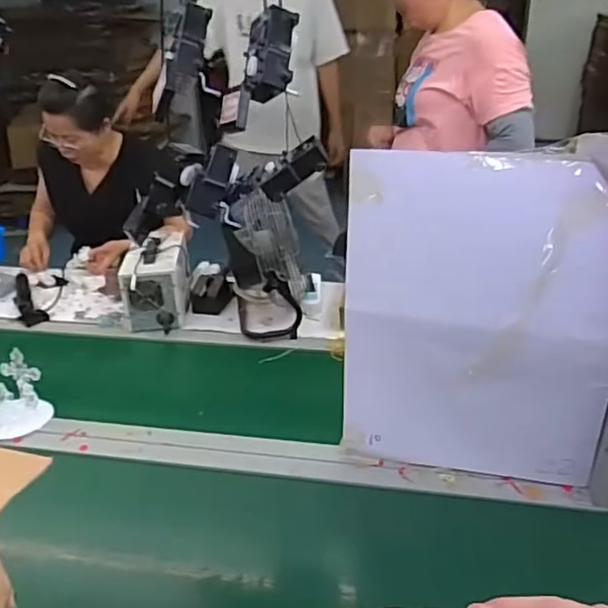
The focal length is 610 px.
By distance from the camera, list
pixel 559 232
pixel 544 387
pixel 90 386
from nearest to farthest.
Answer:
pixel 559 232 < pixel 544 387 < pixel 90 386

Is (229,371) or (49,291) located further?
(49,291)

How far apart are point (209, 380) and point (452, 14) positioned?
1192 mm

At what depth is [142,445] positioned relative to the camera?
3.500 feet

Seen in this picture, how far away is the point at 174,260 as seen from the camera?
1.390 m

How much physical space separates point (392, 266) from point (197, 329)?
0.668m

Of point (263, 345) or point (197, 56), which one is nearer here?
point (197, 56)

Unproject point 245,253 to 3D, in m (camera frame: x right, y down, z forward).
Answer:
(-0.130, -0.111, 1.341)

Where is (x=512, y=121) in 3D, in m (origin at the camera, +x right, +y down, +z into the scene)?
(0.525, -0.460, 1.535)

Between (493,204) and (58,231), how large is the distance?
1563 millimetres

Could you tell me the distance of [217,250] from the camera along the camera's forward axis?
1731mm

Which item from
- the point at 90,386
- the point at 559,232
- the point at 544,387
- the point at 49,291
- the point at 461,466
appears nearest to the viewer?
the point at 559,232

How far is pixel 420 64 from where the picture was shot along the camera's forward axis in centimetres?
171.0

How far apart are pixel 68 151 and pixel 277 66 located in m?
1.098

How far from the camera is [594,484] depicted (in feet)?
2.916

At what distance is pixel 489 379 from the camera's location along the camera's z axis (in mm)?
894

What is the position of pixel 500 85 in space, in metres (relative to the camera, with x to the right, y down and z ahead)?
(0.491, -0.546, 1.519)

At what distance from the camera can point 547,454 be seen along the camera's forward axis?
91.2cm

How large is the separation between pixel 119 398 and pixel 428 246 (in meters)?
0.762

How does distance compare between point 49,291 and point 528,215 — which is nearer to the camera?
point 528,215

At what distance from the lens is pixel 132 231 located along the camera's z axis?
0.901 meters

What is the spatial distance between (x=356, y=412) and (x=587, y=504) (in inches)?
14.32

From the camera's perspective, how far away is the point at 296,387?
4.088 ft
